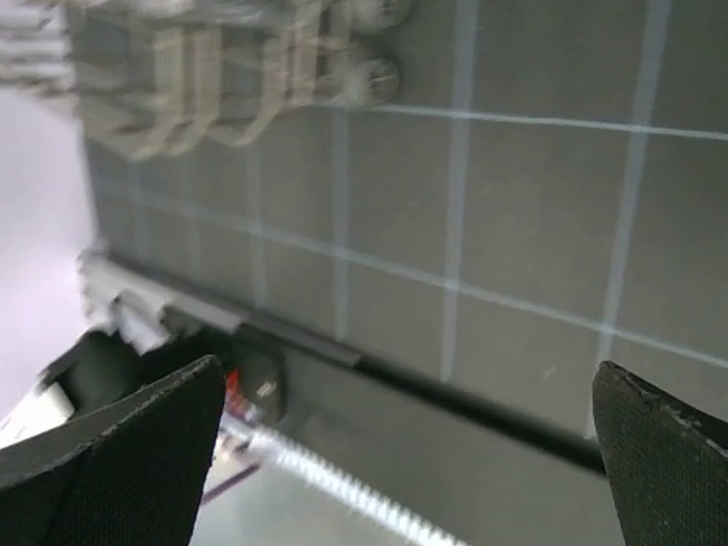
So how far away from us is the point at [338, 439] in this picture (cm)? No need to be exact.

52

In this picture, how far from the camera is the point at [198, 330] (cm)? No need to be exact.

62

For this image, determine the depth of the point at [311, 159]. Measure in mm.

473

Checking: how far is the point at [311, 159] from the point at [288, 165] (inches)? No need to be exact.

1

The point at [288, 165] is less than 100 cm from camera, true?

yes

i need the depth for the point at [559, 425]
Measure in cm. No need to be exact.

37

